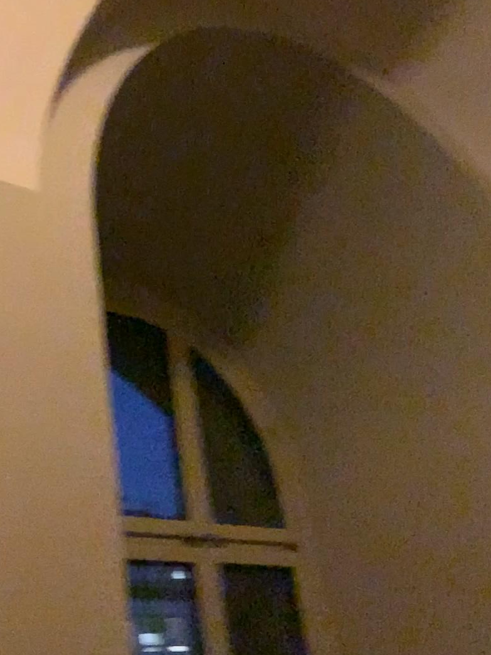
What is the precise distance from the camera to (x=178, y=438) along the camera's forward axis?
14.1ft

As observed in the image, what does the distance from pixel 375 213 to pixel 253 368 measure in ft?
3.17

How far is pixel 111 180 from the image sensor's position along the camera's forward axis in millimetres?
3830

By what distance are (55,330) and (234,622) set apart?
2606 millimetres

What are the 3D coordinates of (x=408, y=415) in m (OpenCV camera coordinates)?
(0.69, 0.37, 4.29)

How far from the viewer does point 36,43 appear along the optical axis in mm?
2465

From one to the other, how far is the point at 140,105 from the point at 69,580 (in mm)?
1957

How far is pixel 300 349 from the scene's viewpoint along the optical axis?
14.9ft

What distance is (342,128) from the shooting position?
3.95 m

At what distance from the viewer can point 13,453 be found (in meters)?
1.99

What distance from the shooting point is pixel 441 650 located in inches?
155

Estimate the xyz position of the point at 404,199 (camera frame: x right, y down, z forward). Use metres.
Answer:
(0.66, -0.53, 4.13)

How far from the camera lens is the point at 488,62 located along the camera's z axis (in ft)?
12.8

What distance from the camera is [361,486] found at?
14.3 feet

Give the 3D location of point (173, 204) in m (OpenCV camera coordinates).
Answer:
(-0.30, -0.51, 4.11)
